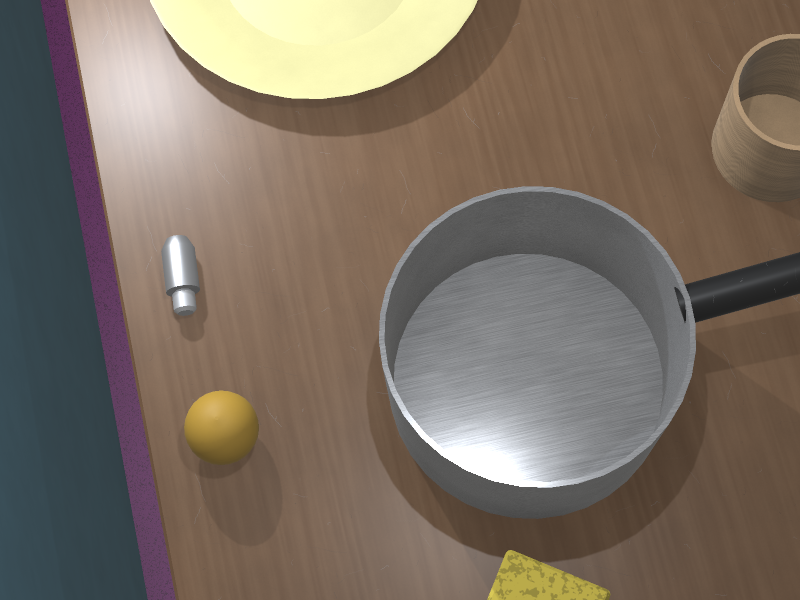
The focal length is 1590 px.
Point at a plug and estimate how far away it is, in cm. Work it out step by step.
Location: (180, 273)
Endpoints: (176, 235), (186, 315)
Apparent span = √((186 - 176)² + (315 - 235)²) = 81 px
True span ≈ 5.0 cm
Depth = focal length · true span / apparent span = 1590 · 5.0 / 81 = 98.1 cm
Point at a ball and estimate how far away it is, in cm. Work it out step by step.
Location: (221, 427)
Endpoints: (184, 428), (258, 428)
Apparent span = 258 - 184 = 74 px
True span ≈ 4.2 cm
Depth = focal length · true span / apparent span = 1590 · 4.2 / 74 = 90.2 cm
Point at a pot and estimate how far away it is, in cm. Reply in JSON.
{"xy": [545, 346], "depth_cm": 94.6}
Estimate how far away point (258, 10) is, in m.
1.02
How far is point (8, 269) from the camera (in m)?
1.41
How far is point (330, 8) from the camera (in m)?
1.02
